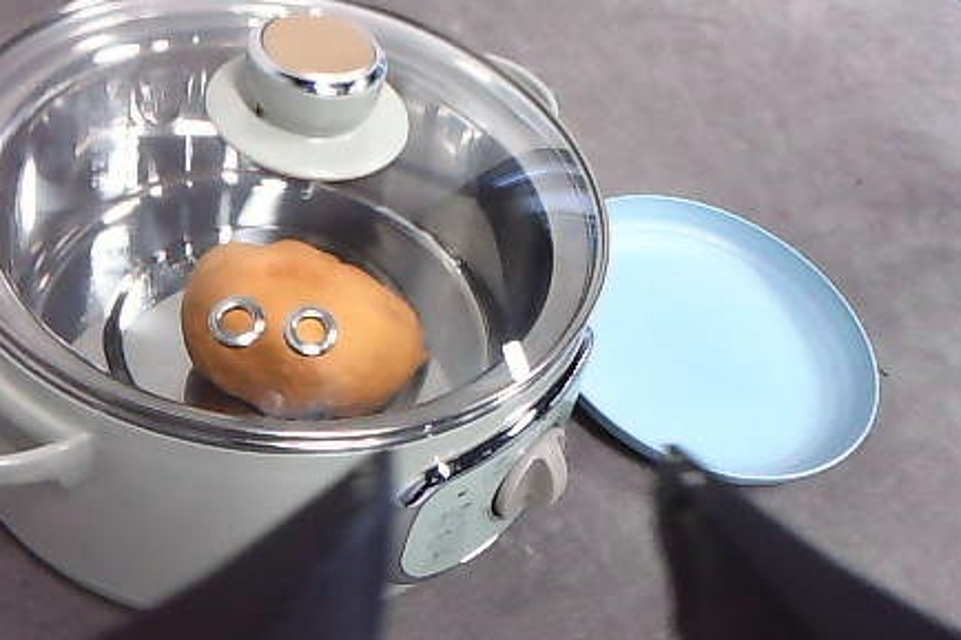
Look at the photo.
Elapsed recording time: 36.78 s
Input: Along the approach direction, how far is the potato located at (297, 331) past the fingertips (millimetres)? Just the number.
Output: 170
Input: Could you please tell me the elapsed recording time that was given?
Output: 36.78 s
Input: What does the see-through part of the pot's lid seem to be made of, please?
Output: It seems to be made of clear glass.
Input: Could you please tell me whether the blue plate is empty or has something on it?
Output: It is empty
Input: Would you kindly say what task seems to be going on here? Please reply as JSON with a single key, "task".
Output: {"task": "using a gripper to handle a lidded cooking pot with a potato-like object inside"}
